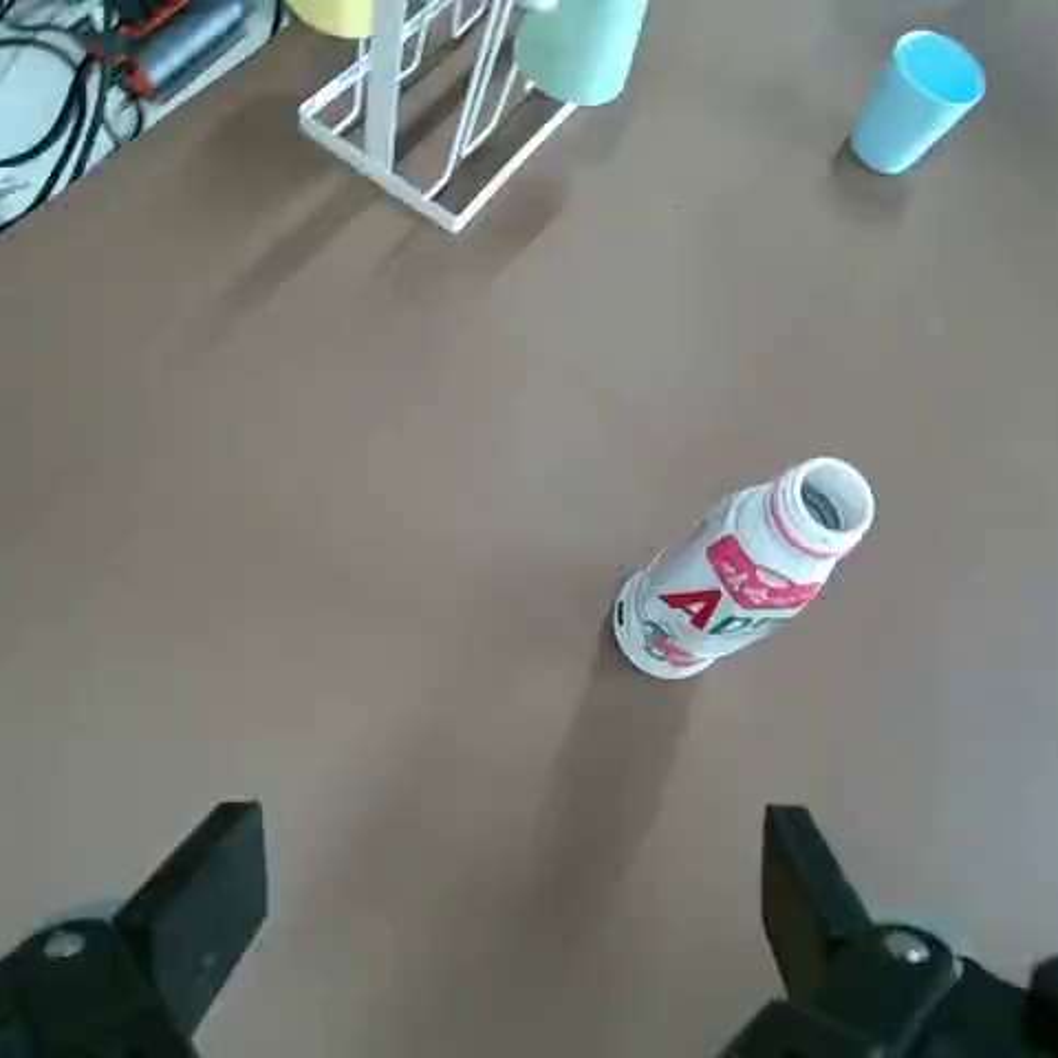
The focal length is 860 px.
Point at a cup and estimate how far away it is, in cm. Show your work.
Location: (915, 98)
Opposite edges: (882, 74), (943, 135)
Span in pixels = sqrt((943 - 882)^2 + (135 - 74)^2) = 86 px
Actual span: about 6.7 cm
Depth = focal length * actual span / span in pixels = 860 * 6.7 / 86 = 67.0 cm
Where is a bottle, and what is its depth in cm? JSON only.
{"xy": [741, 576], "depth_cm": 37.2}
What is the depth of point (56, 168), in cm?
54.0
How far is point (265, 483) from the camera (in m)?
0.487
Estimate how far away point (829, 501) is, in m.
0.351
